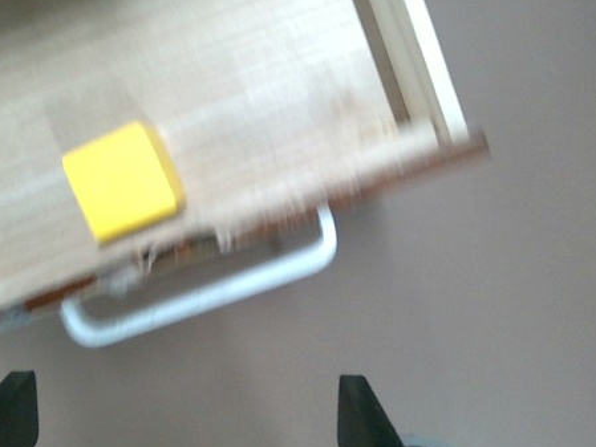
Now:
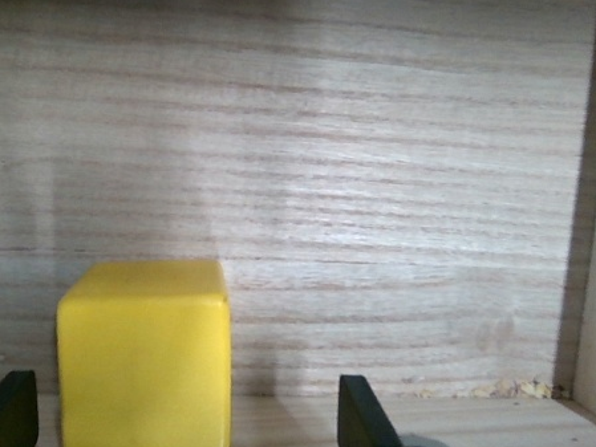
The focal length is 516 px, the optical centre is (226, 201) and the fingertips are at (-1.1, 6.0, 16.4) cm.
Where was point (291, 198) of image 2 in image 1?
[178, 73]
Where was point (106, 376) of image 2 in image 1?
[97, 187]
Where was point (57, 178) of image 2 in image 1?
[50, 118]
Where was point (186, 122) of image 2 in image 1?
[103, 59]
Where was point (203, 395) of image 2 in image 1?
[151, 179]
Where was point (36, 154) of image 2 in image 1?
[34, 111]
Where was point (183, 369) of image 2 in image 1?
[134, 169]
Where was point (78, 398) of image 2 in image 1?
[88, 205]
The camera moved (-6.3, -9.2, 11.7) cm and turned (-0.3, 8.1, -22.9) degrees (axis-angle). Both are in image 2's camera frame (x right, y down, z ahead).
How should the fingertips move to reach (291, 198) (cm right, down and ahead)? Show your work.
Match in image 1: (178, 73)
Lens distortion: small
Without the rotation = (178, 73) rotated by (0.3, -8.1, 22.9) degrees = (161, 45)
Shift in y = 45 - 198 = -153 px
Pixels from centre = 45 - 201 = -156 px
Depth = (focal length * move down - pixels from centre * move ahead) / shift = (516 * (-9.2) - (-156) * 11.7) / (-153) = (-4747.2 - (-1825.2)) / (-153) = -2922 / (-153) = 19.1 cm
Right of the camera = (x - centre x) * depth / focal length = (291 - 226) * 19.1 / 516 = 2.4 cm
Down from the camera = (y - centre y) * depth / focal length = (198 - 201) * 19.1 / 516 = -0.1 cm
From the fingertips = (right, down, depth) - fingertips = (2.4, -0.1, 19.1) - (-1.1, 6.0, 16.4) = (3.5, -6.1, 2.7) cm
Would the fingertips close on that exact spot? no
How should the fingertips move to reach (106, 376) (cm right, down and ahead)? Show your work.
Match in image 1: (97, 187)
Lens distortion: small
Without the rotation = (97, 187) rotated by (0.3, -8.1, 22.9) degrees = (35, 117)
Shift in y = 117 - 376 = -259 px
Pixels from centre = 117 - 201 = -84 px
Depth = (focal length * move down - pixels from centre * move ahead) / shift = (516 * (-9.2) - (-84) * 11.7) / (-259) = (-4747.2 - (-982.8)) / (-259) = -3764.4 / (-259) = 14.5 cm
Right of the camera = (x - centre x) * depth / focal length = (106 - 226) * 14.5 / 516 = -3.4 cm
Down from the camera = (y - centre y) * depth / focal length = (376 - 201) * 14.5 / 516 = 4.9 cm
From the fingertips = (right, down, depth) - fingertips = (-3.4, 4.9, 14.5) - (-1.1, 6.0, 16.4) = (-2.3, -1.1, -1.9) cm
Would the fingertips close on that exact spot? maybe
